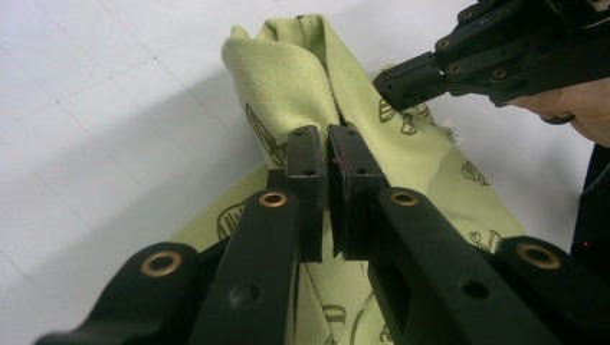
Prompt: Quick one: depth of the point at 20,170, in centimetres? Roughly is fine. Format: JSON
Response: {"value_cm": 15}

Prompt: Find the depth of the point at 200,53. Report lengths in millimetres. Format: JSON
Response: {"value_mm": 212}

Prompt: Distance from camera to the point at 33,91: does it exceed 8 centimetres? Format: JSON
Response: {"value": true}

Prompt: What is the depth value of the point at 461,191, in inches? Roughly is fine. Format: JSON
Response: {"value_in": 10}

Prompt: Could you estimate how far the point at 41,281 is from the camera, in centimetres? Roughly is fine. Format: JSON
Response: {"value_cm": 14}

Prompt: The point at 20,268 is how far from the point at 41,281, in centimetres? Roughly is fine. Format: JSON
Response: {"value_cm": 1}

